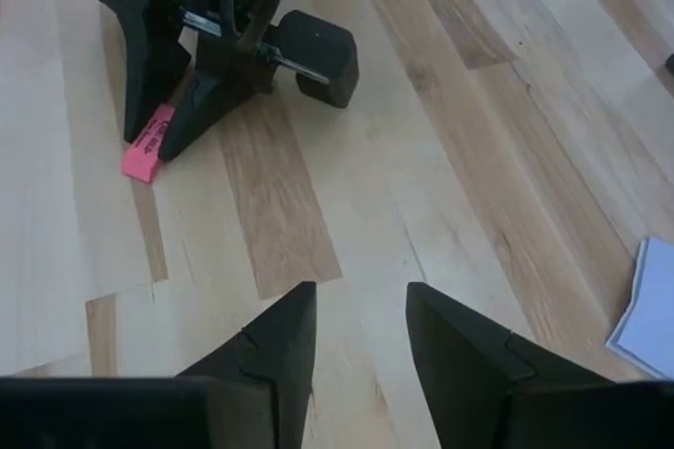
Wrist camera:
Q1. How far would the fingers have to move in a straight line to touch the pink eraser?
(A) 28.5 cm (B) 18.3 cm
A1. B

